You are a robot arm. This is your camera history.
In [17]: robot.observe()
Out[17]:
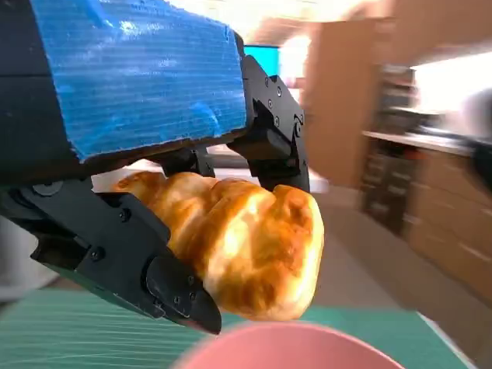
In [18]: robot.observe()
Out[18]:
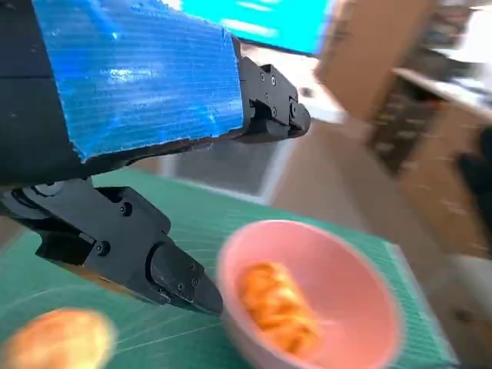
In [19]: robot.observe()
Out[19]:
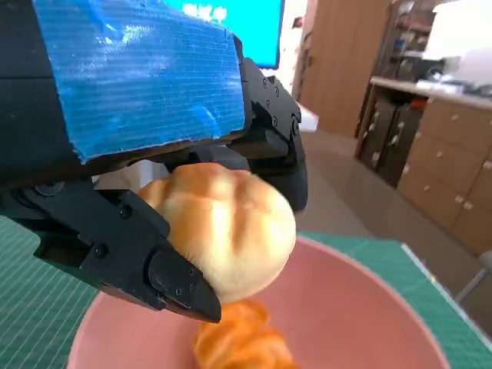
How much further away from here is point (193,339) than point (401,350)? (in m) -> 0.04 meters more distance.
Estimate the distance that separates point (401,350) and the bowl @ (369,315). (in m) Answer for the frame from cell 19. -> My estimate is 0.03 meters.
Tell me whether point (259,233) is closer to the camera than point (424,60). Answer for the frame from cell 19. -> yep
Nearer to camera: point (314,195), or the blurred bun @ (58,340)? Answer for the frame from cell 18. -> The blurred bun @ (58,340), I think.
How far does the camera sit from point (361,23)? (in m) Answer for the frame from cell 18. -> 3.49 meters or so.
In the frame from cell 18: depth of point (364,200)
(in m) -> 2.19 meters.
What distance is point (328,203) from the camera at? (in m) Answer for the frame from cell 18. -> 2.04 meters, roughly.
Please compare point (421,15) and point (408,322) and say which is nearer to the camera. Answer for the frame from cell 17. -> Looks like point (408,322).
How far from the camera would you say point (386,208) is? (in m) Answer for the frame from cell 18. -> 2.18 meters.
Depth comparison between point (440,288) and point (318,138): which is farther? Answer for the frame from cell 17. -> Point (318,138) is the more distant one.
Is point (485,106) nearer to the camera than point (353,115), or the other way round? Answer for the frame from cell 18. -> Point (485,106) is nearer the lens.
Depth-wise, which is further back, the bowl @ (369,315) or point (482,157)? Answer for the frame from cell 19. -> I think point (482,157).
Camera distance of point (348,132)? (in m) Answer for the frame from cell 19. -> 3.59 meters.
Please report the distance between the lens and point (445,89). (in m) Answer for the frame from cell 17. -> Its depth is about 2.49 meters.
